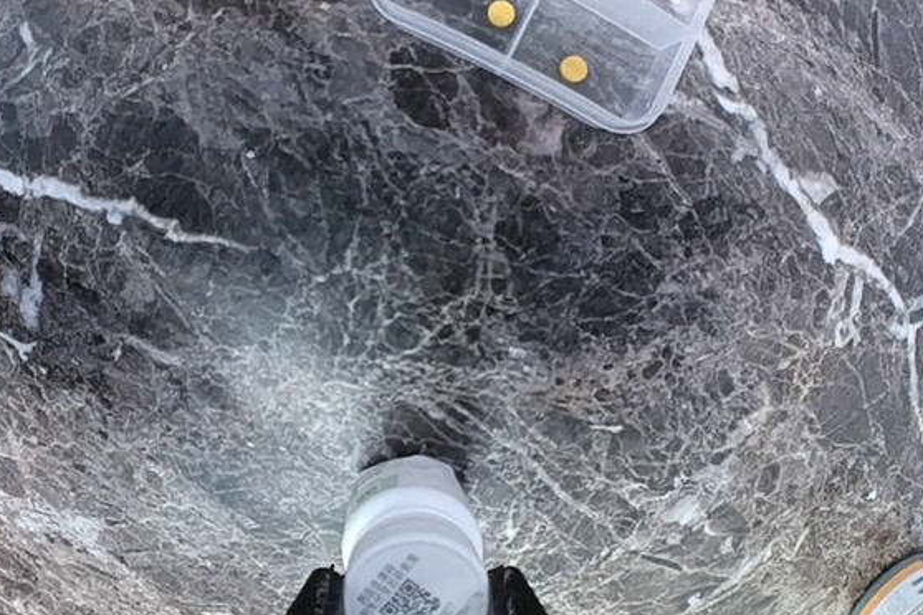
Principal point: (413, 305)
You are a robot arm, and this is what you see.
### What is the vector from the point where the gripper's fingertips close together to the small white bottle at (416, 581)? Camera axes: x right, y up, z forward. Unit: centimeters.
(0.0, 0.7, -0.8)

